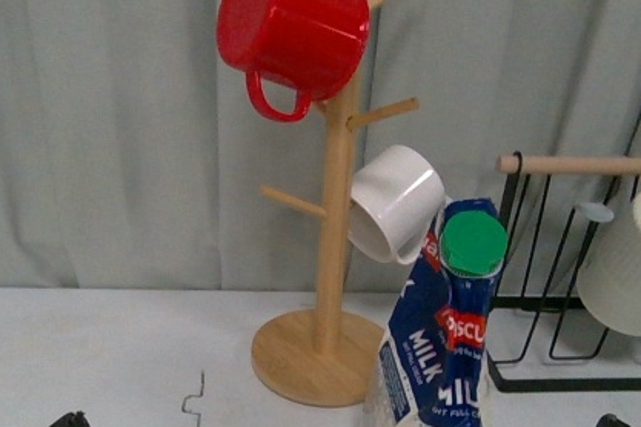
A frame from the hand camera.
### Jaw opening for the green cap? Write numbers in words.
Three centimetres

